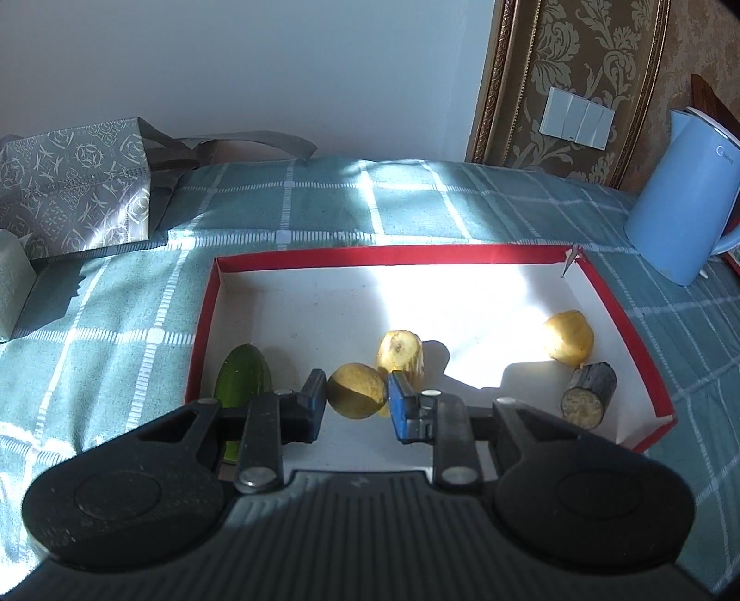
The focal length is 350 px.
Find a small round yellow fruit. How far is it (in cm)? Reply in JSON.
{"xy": [357, 396], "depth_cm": 14.0}
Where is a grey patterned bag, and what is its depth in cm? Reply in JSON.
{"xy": [74, 190], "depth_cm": 23.8}
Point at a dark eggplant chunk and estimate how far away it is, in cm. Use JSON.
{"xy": [590, 400], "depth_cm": 17.5}
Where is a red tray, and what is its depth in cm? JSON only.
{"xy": [643, 352], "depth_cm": 19.7}
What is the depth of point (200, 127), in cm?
49.2
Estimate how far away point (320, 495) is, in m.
0.054
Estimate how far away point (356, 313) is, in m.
0.240
